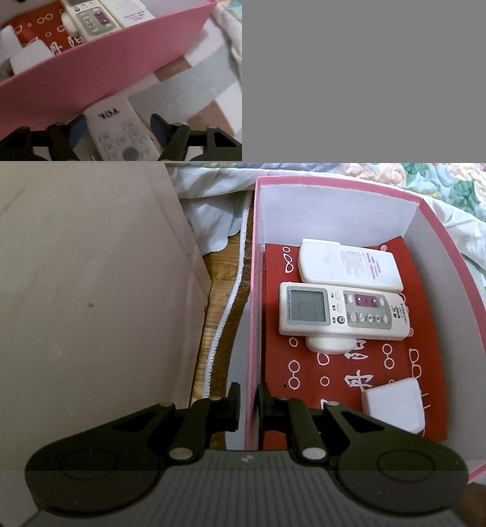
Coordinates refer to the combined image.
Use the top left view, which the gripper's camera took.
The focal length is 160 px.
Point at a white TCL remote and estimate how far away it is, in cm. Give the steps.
Position in the image: (121, 132)
Edges: (96, 147), (142, 123)
Size in pixels = sqrt((142 - 96)^2 + (147 - 123)^2) = 52 px
True size: about 5.5 cm
Depth = focal length * true size / size in pixels = 160 * 5.5 / 52 = 16.9 cm
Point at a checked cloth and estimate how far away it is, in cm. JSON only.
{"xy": [191, 95], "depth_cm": 21.2}
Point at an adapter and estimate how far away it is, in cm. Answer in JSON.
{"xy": [33, 57], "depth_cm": 16.4}
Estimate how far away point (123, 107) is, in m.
0.17
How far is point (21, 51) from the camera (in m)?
0.17
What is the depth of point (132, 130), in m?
0.16
